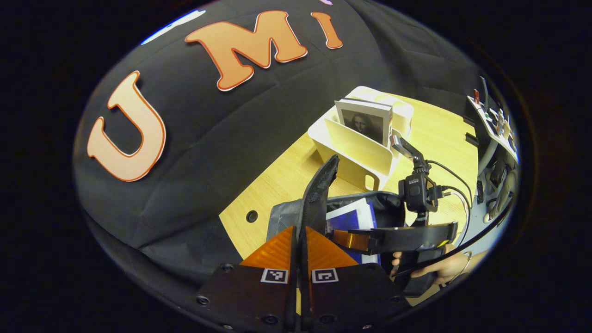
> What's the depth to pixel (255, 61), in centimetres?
32.5 centimetres
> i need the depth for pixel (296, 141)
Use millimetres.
684 millimetres
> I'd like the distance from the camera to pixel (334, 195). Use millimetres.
471 millimetres
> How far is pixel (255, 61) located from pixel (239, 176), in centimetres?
48.0 centimetres
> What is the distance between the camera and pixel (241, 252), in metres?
0.448 metres
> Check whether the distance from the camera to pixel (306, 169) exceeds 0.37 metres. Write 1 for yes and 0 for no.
1
